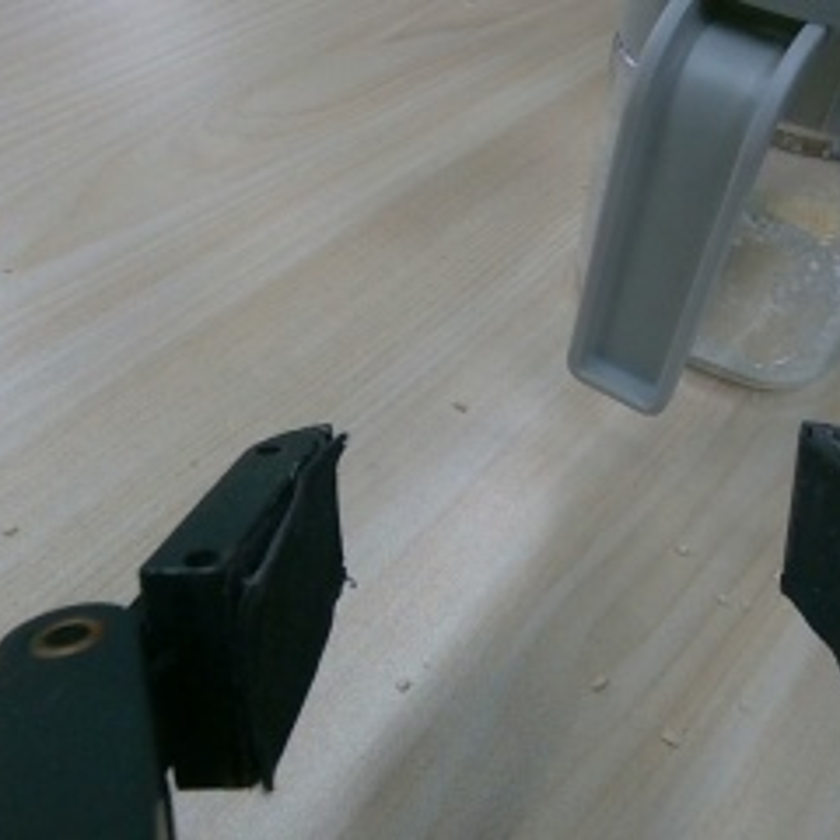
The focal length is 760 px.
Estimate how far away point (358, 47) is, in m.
0.279
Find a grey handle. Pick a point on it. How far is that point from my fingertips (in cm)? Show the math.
Where the fingertips would meet: at (572, 470), depth ≈ 11.4 cm
Grey handle: at (722, 61), depth ≈ 11.3 cm
Forward = object depth - fingertip depth = 11.3 - 11.4 = -0.1 cm
Right of the fingertips ≈ 2.3 cm
Down from the fingertips ≈ -6.1 cm
Distance = √(forward² + right² + down²) = √((-0.1)² + 2.3² + (-6.1)²) = 6.5 cm
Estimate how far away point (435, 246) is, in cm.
21.3
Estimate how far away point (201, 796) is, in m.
0.121
